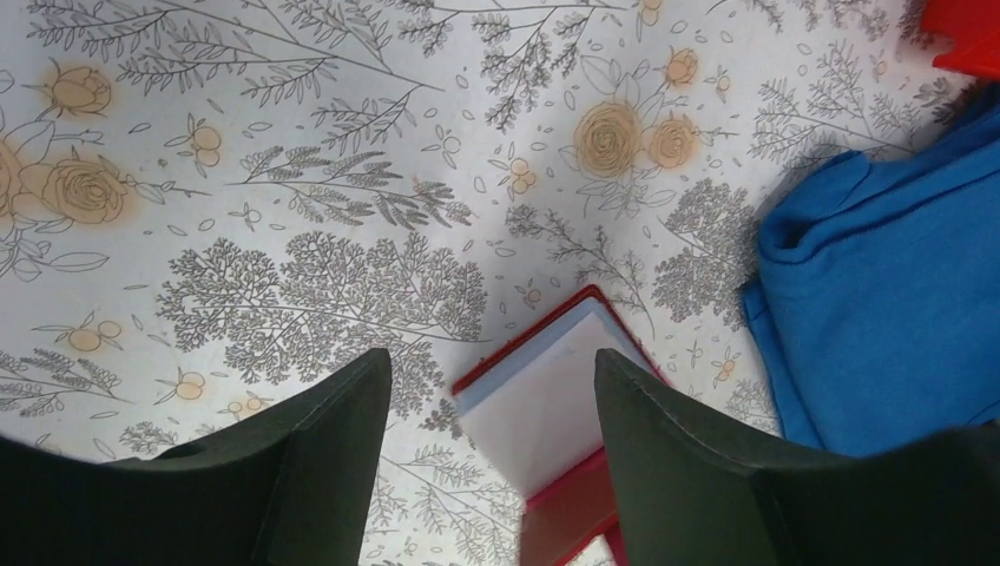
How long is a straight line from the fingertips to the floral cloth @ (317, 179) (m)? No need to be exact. 0.14 metres.
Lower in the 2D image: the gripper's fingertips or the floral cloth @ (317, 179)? The gripper's fingertips.
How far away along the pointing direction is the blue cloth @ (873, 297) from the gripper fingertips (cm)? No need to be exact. 13 centimetres.
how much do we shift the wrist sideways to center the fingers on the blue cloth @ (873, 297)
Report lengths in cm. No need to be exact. Right: 24 centimetres.
